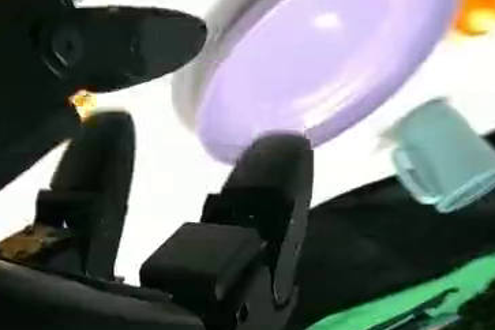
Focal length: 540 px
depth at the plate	36.4 cm.
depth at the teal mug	52.7 cm.
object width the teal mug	11.8 cm.
